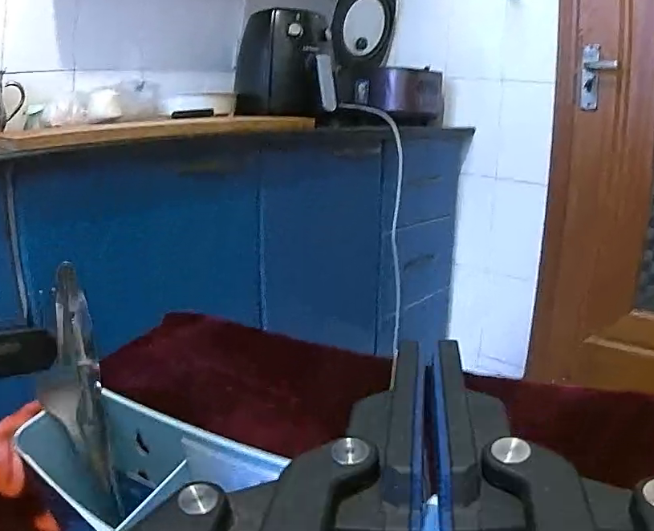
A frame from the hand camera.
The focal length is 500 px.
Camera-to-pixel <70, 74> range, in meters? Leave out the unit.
1.033
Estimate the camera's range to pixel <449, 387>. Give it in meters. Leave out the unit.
0.102
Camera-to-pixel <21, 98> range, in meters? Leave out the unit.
0.893
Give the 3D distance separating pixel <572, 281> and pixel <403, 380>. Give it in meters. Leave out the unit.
1.357
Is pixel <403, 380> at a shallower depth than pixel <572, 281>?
Yes.
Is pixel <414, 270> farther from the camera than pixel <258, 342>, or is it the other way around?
pixel <414, 270>
